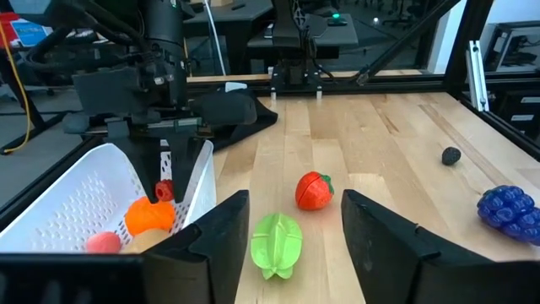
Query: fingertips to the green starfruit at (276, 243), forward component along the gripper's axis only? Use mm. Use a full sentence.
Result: Depth-wise, along the approach, the green starfruit at (276, 243) lies in front of the fingers by 112 millimetres.
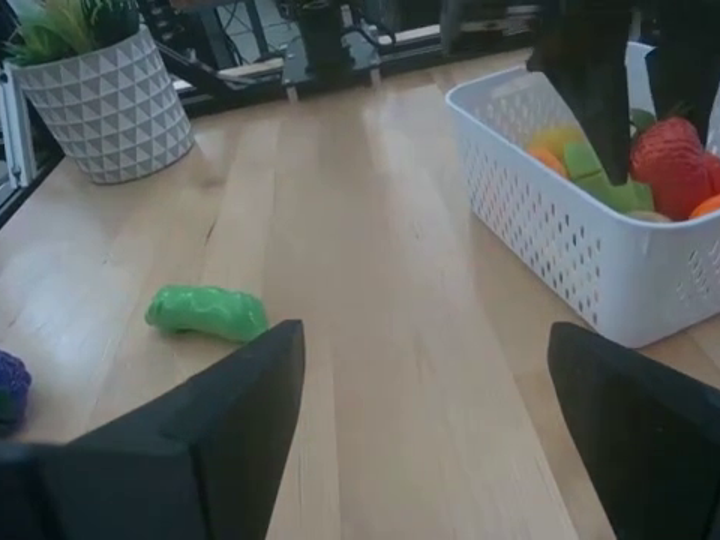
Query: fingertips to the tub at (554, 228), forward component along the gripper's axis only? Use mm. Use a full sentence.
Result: Depth-wise, along the approach, the tub at (554, 228) lies in front of the fingers by 154 millimetres.
